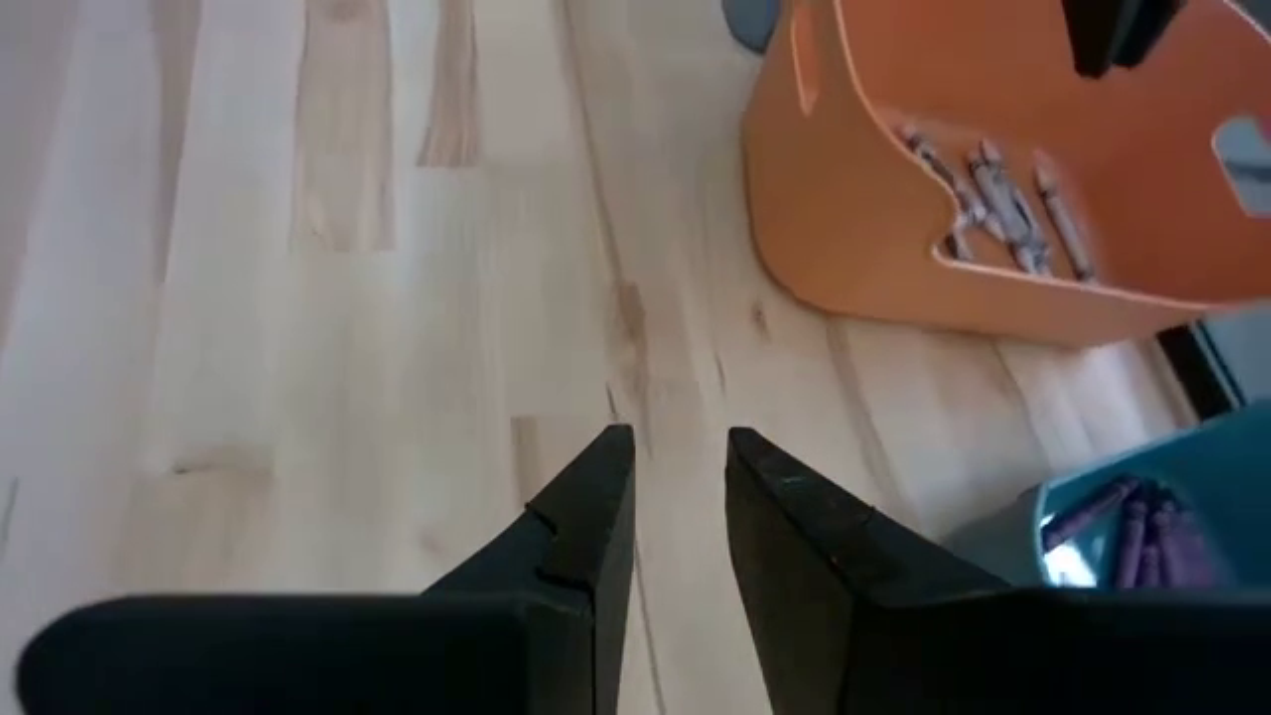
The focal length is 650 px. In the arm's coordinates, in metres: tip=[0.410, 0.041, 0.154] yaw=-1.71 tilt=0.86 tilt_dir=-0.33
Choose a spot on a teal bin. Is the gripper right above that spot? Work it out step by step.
Teal bin: at (1212, 463)
Going straight down, the gripper lands at: (570, 587)
Error right in the image: about 0.316 m
Error up in the image: about 0.064 m
Image right, in the arm's axes = (cos(yaw), sin(yaw)) = (cos(-1.71), sin(-1.71)) = (-0.139, -0.990)
Image up, in the arm's axes = (-sin(yaw), cos(yaw)) = (0.990, -0.139)
Move = error right * image right + error up * image up = 0.316 * (-0.139, -0.990) + 0.064 * (0.990, -0.139) = (0.019, -0.322) m
Target = tip + move = (0.410, 0.041) + (0.019, -0.322) = (0.429, -0.281) m
Distance to move = sqrt(0.019^2 + (-0.322)^2) = 0.323 m
Lined up (within 0.02 m)? 0.323 >= 0.02, so no
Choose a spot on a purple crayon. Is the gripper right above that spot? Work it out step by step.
Purple crayon: at (1075, 519)
Going straight down, the gripper lands at: (570, 587)
Error right in the image: about 0.250 m
Error up in the image: about 0.039 m
Image right, in the arm's axes = (cos(yaw), sin(yaw)) = (cos(-1.71), sin(-1.71)) = (-0.139, -0.990)
Image up, in the arm's axes = (-sin(yaw), cos(yaw)) = (0.990, -0.139)
Move = error right * image right + error up * image up = 0.250 * (-0.139, -0.990) + 0.039 * (0.990, -0.139) = (0.004, -0.253) m
Target = tip + move = (0.410, 0.041) + (0.004, -0.253) = (0.414, -0.212) m
Distance to move = sqrt(0.004^2 + (-0.253)^2) = 0.253 m
Lined up (within 0.02 m)? 0.253 >= 0.02, so no
